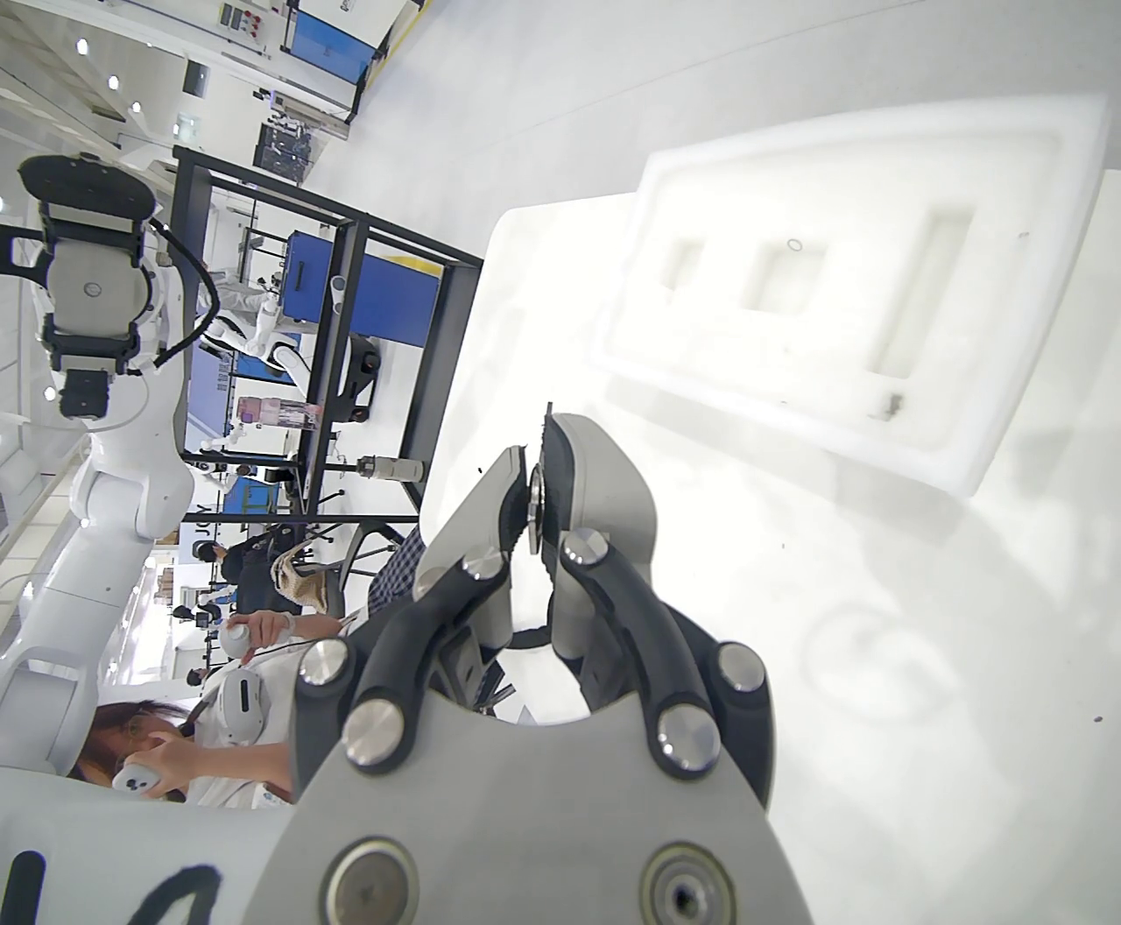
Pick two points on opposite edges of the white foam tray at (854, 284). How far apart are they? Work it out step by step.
Actual size ≈ 20.2 cm
Edges: (785, 430), (896, 108)
Apparent size = √((896 - 785)² + (430 - 108)²) = 341 px
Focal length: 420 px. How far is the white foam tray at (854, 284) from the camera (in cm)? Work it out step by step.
Depth = focal length × actual size / apparent size = 420 × 20.2 / 341 = 24.9 cm
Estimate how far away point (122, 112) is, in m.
4.40
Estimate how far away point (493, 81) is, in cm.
229.9
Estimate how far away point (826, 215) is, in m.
0.26
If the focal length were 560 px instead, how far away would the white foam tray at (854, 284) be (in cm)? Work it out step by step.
Depth = focal length × actual size / apparent size = 560 × 20.2 / 341 = 33.2 cm
